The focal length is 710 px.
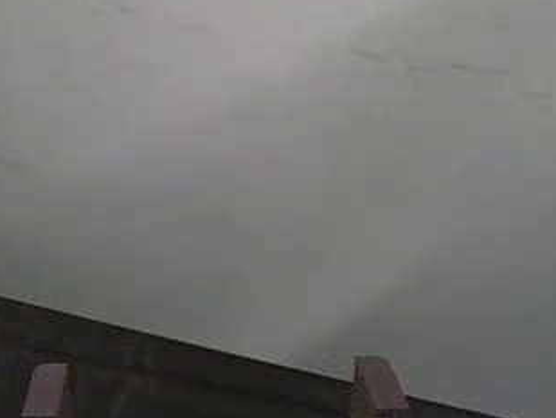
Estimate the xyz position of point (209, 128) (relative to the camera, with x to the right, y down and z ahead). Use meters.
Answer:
(-0.067, -0.078, 0.687)

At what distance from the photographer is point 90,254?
2.452 ft

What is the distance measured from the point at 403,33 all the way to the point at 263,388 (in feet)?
1.21

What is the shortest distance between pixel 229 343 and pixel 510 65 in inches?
15.71

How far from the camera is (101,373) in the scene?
39.1cm

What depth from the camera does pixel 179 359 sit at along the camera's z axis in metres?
0.42

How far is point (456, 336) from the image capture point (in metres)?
0.79

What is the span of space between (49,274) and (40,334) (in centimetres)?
36.9

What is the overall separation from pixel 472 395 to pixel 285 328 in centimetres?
21.1

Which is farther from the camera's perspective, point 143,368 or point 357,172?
point 357,172

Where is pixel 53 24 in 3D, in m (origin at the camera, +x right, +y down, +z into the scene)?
(-0.215, -0.176, 0.643)

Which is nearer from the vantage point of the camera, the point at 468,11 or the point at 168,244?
the point at 468,11

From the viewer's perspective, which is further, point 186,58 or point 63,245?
point 63,245

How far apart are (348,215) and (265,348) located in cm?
18.0

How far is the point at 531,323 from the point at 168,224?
0.38m

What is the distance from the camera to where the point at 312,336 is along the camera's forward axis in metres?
0.79

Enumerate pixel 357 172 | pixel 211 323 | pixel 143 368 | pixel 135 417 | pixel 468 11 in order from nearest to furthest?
pixel 135 417
pixel 143 368
pixel 468 11
pixel 357 172
pixel 211 323

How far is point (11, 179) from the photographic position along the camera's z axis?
711 millimetres

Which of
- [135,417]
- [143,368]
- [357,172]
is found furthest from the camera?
[357,172]

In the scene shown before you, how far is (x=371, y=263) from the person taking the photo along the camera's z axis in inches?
29.47

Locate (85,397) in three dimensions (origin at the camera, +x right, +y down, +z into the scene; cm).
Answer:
(-10.1, 9.8, 37.2)

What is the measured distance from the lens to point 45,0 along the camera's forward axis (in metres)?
0.63

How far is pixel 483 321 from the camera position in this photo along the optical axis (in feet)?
2.55
